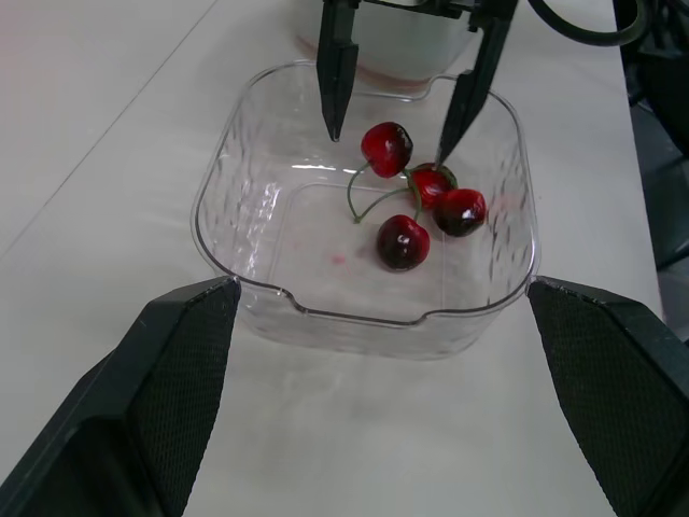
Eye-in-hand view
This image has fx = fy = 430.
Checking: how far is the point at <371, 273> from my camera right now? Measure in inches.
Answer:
10.1 in
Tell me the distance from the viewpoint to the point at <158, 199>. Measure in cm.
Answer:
27.5 cm
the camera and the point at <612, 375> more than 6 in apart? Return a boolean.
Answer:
false
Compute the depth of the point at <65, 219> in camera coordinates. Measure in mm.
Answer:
263 mm
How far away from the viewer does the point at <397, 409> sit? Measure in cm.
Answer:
21.1 cm
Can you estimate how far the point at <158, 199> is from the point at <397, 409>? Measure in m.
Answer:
0.198 m
